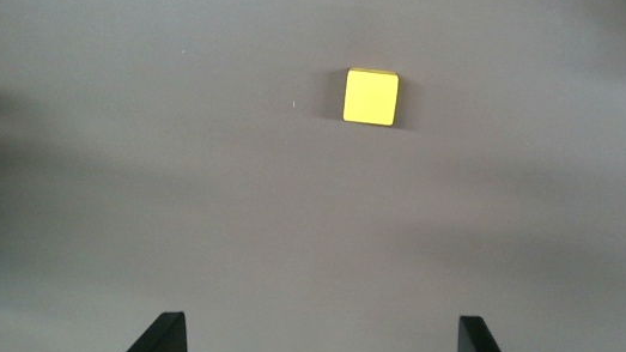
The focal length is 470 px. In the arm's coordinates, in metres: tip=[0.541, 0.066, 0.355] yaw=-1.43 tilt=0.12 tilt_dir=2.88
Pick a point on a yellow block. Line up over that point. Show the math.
Yellow block: pixel (371, 88)
Spot straight below the gripper: (359, 140)
Gap right in the picture ~ 0.014 m
Gap up in the picture ~ 0.061 m
Picture right, in the arm's axes = (cos(yaw), sin(yaw)) = (cos(-1.43), sin(-1.43)) = (0.140, -0.990)
Picture up, in the arm's axes = (-sin(yaw), cos(yaw)) = (0.990, 0.140)
Move = gap right * picture right + gap up * picture up = 0.014 * (0.140, -0.990) + 0.061 * (0.990, 0.140) = (0.062, -0.005) m
Target = tip + move = (0.541, 0.066) + (0.062, -0.005) = (0.603, 0.061) m
Length of the move = sqrt(0.062**2 + (-0.005)**2) = 0.062 m
Lined up to begin with (within 0.02 m)? 0.062 >= 0.02, so no
